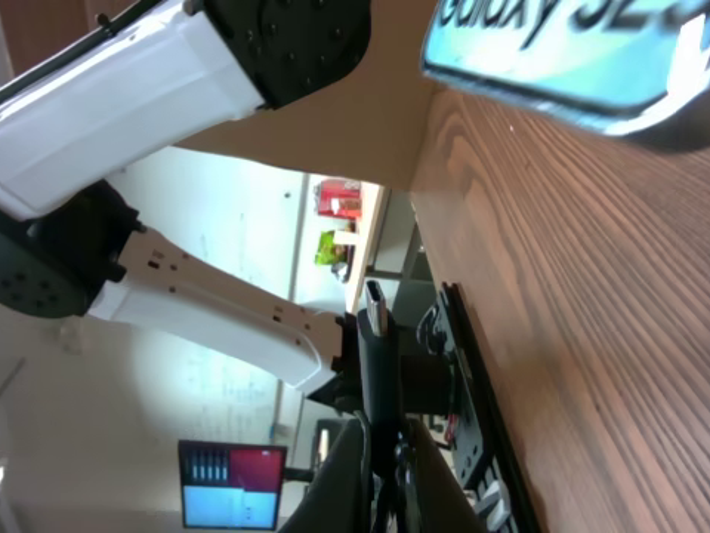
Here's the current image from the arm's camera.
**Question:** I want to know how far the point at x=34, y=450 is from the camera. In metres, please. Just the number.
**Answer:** 3.713

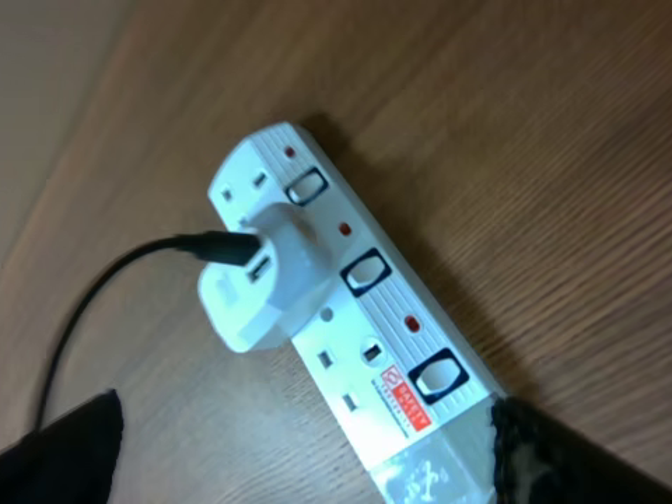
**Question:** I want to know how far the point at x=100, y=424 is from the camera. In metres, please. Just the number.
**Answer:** 0.081

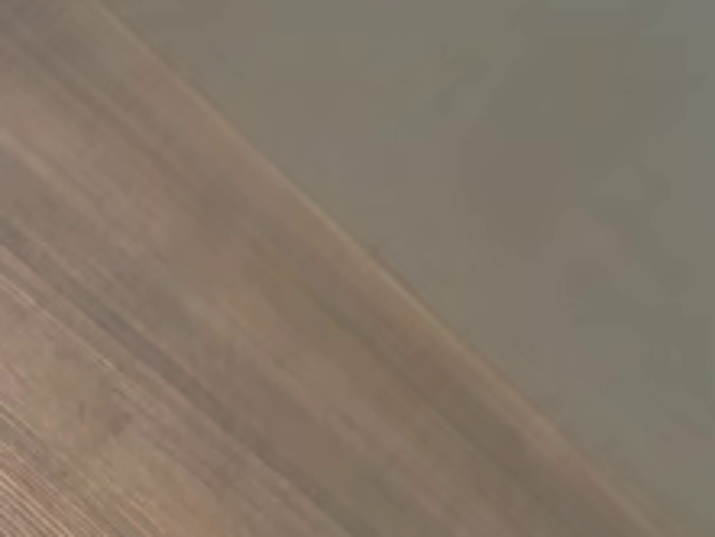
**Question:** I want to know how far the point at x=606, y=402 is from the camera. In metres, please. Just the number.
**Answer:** 0.632

